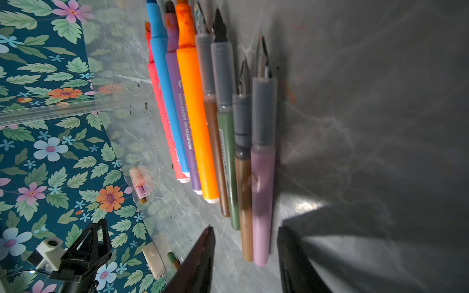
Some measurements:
Input: Please find the distance between the brown pen near x=241, y=99 and the gripper's fingertips.
Output: 7.1 cm
Input: Which way, up or down in the wrist camera picture, should the jaws move so they point straight at the green-capped pen near x=222, y=47?
Output: Up
Input: From the jaws, how far left or right is the green-capped pen near x=222, y=47?
Output: 0.9 cm to the left
Input: How far forward of the tool tip is the green-capped pen near x=222, y=47, along the tool axis?
Output: 2.4 cm
